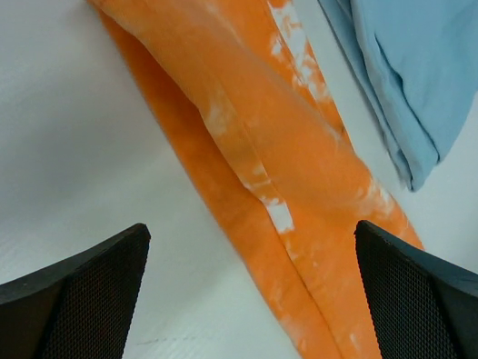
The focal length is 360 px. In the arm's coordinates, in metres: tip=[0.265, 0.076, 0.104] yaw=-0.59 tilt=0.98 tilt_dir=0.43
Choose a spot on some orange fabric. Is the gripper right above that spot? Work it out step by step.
Orange fabric: at (209, 37)
Where the gripper would land: (154, 203)
Offset right in the image ≈ 0.011 m
Offset up in the image ≈ 0.092 m
Image right, in the arm's axes = (cos(yaw), sin(yaw)) = (cos(-0.59), sin(-0.59)) = (0.831, -0.556)
Image up, in the arm's axes = (-sin(yaw), cos(yaw)) = (0.556, 0.831)
Move = offset right * image right + offset up * image up = 0.011 * (0.831, -0.556) + 0.092 * (0.556, 0.831) = (0.060, 0.070) m
New position = tip + move = (0.265, 0.076) + (0.060, 0.070) = (0.325, 0.146) m
Length of the move = sqrt(0.060^2 + 0.070^2) = 0.092 m
Lined up (within 0.02 m)? 0.092 >= 0.02, so no
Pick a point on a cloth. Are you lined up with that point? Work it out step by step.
Cloth: at (425, 33)
Where the gripper would land: (154, 203)
Offset right in the image ≈ 0.275 m
Offset up in the image ≈ 0.149 m
Image right, in the arm's axes = (cos(yaw), sin(yaw)) = (cos(-0.59), sin(-0.59)) = (0.831, -0.556)
Image up, in the arm's axes = (-sin(yaw), cos(yaw)) = (0.556, 0.831)
Move = offset right * image right + offset up * image up = 0.275 * (0.831, -0.556) + 0.149 * (0.556, 0.831) = (0.311, -0.029) m
New position = tip + move = (0.265, 0.076) + (0.311, -0.029) = (0.576, 0.047) m
Length of the move = sqrt(0.311^2 + (-0.029)^2) = 0.312 m
Lined up (within 0.02 m)? 0.312 >= 0.02, so no
